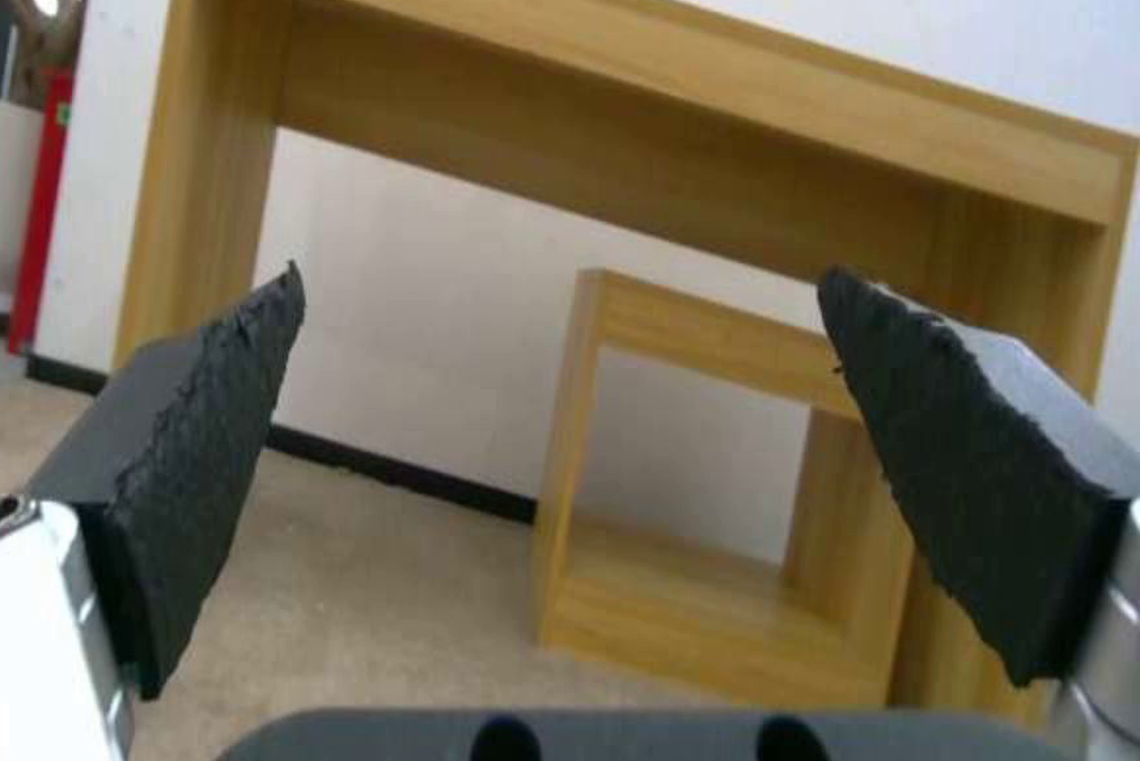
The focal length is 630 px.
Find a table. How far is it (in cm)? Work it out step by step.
Location: (670, 87)
Edge pixels: (154, 109), (1116, 263)
Apparent size = sqrt((1116 - 154)^2 + (263 - 109)^2) = 974 px
Physical size: about 136.8 cm
Distance from the camera = focal length * physical size / apparent size = 630 * 136.8 / 974 = 88.5 cm
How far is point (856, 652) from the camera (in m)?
1.11
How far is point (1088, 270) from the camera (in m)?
0.90
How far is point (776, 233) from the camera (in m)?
1.25
